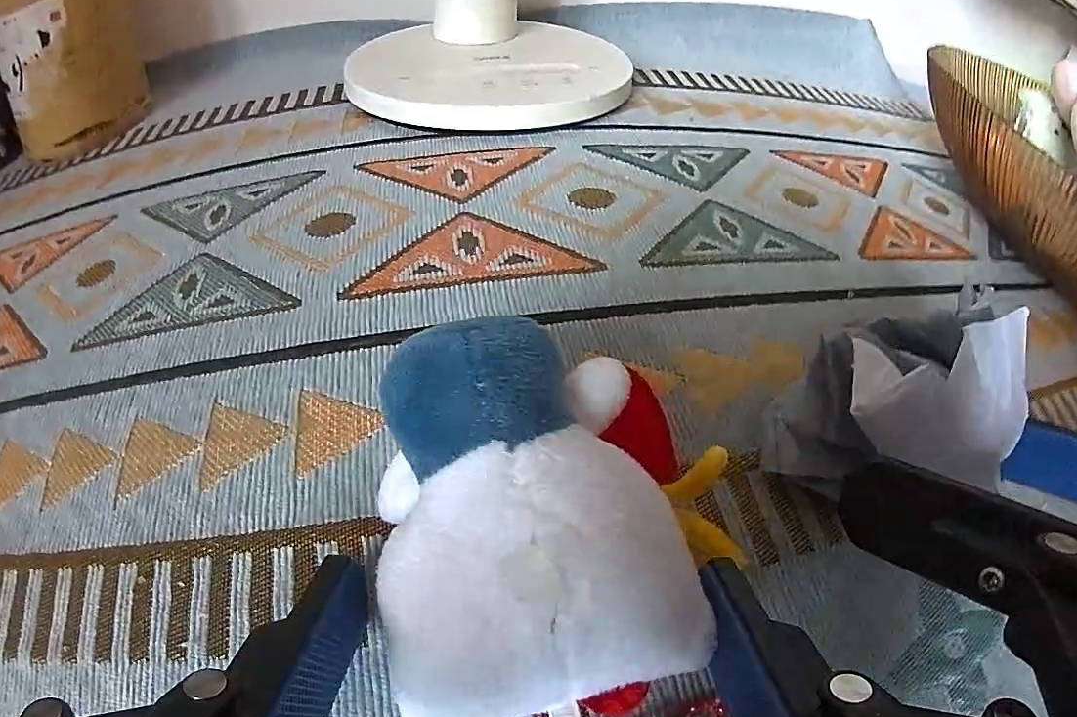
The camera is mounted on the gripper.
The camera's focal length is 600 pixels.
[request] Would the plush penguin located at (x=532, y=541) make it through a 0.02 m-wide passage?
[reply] No.
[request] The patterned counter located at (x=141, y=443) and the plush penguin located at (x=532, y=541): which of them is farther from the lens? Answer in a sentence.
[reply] Between the patterned counter located at (x=141, y=443) and the plush penguin located at (x=532, y=541), the one lying at greater depth is the patterned counter.
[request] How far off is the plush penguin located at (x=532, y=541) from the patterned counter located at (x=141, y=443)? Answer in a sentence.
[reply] The plush penguin located at (x=532, y=541) lies at a distance from the patterned counter located at (x=141, y=443) of about 4.7 in.
